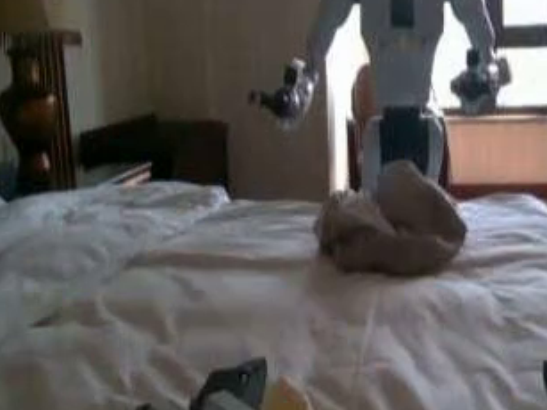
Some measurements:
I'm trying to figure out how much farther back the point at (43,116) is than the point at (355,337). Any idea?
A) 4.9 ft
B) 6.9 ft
A
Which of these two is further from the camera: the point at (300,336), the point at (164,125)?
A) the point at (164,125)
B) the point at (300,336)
A
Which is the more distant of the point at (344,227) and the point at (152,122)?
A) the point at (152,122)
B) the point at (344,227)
A
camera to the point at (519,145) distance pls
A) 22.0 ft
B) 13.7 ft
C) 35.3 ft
B
